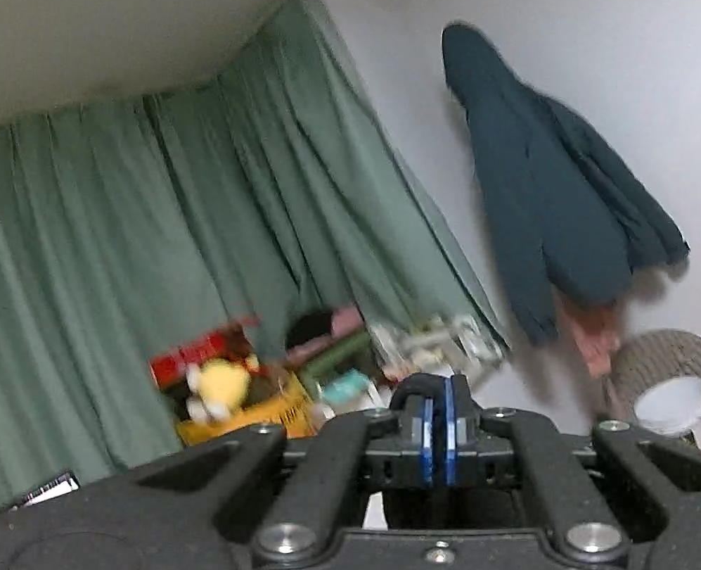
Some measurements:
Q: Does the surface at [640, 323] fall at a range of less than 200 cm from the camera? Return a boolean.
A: true
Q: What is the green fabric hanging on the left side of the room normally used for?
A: Covering a window.
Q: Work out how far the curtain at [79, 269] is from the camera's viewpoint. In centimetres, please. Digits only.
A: 143
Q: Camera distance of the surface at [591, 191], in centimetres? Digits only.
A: 137
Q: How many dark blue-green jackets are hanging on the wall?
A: There is one dark blue-green jacket hanging on the wall.
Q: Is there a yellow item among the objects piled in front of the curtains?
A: Yes, there is.
